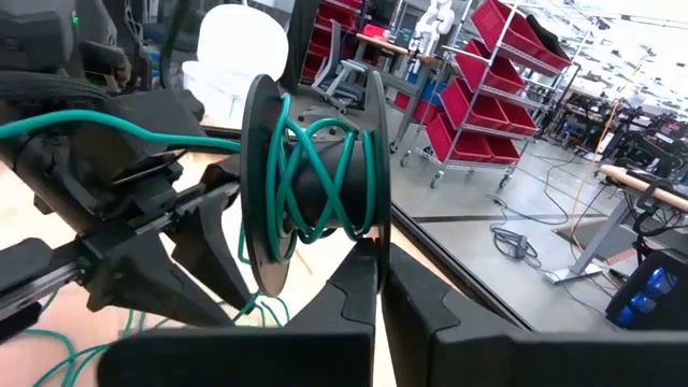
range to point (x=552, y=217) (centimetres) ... 334.6
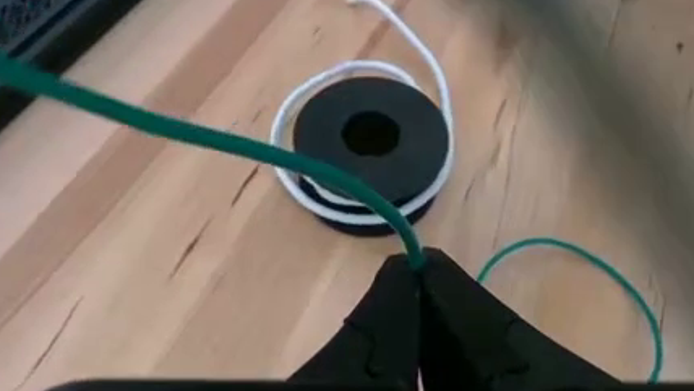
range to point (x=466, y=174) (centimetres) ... 26.0
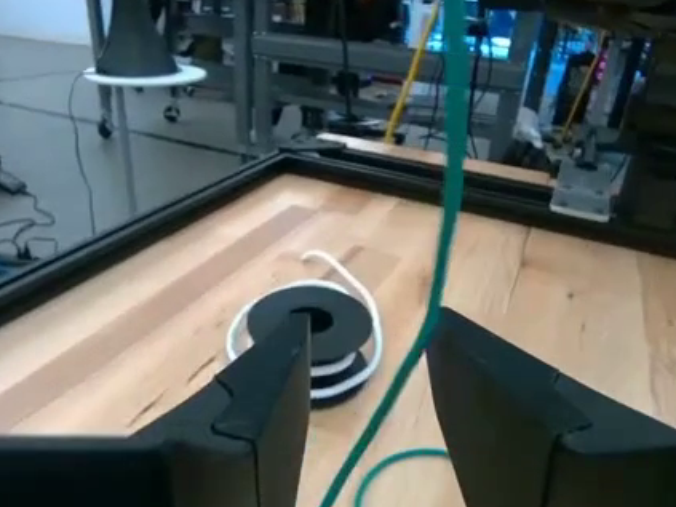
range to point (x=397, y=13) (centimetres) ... 230.7
